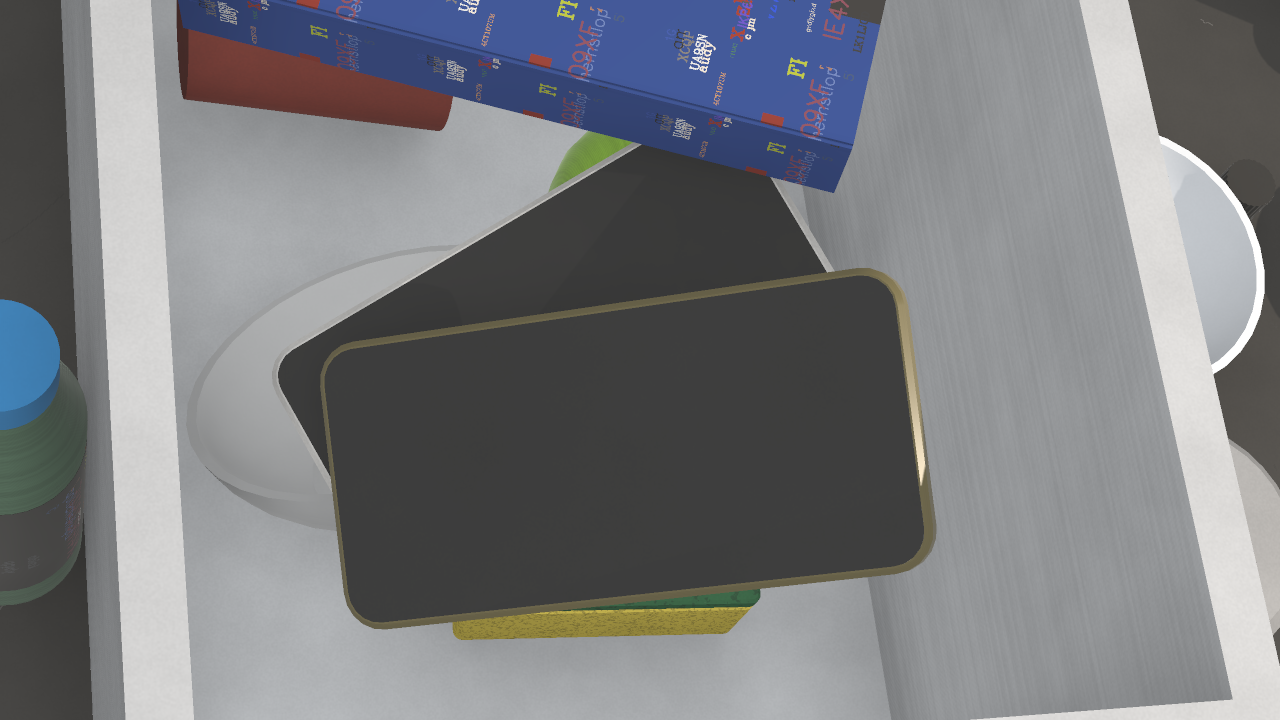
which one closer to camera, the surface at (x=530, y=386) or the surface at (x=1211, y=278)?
surface at (x=530, y=386)
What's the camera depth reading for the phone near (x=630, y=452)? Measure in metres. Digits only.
0.602
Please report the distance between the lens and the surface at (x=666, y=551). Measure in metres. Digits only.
0.599
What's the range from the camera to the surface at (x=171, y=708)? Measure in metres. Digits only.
0.484
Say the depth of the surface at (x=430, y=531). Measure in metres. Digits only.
0.617
